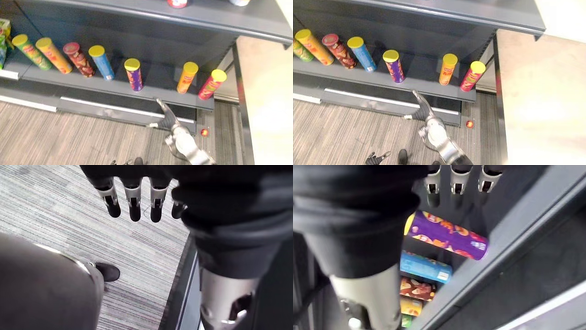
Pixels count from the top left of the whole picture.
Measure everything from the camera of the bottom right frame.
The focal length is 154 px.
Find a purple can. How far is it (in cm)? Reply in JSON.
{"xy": [448, 235], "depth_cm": 33.7}
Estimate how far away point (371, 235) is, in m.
0.056
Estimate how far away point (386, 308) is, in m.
0.083
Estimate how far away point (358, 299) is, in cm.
7.4
